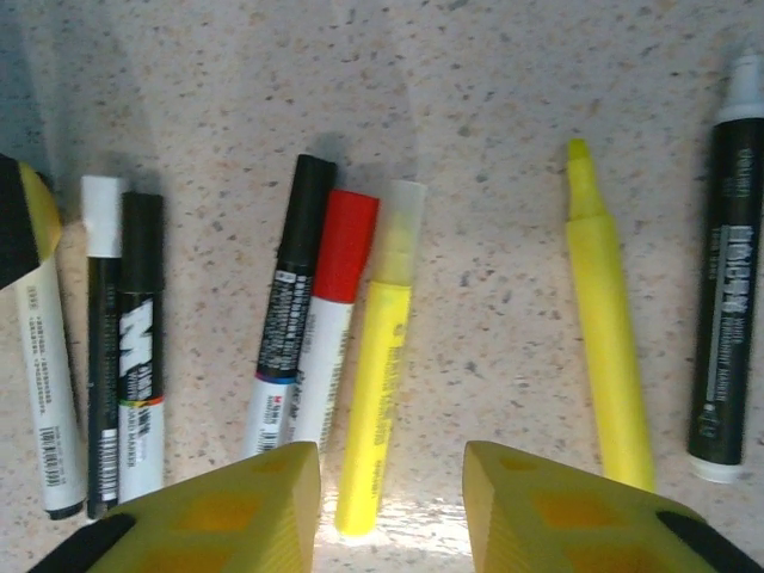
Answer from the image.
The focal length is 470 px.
<question>If the arm adds an item to the left end of the row formed by the red-capped pen at 344,245 and the black marker at 727,299, which one does it go next to, the black marker at 727,299 or the red-capped pen at 344,245?</question>
<answer>The red-capped pen.</answer>
<question>If you traced a finger across the picture starting from its left side, would it hit the black marker at 727,299 after the uncapped yellow highlighter at 607,334?</question>
<answer>Yes.</answer>
<question>To grab the uncapped yellow highlighter at 607,334 from the side while staying clear of the red-capped pen at 344,245, approach from its right or left side, camera's view?</question>
<answer>Right.</answer>
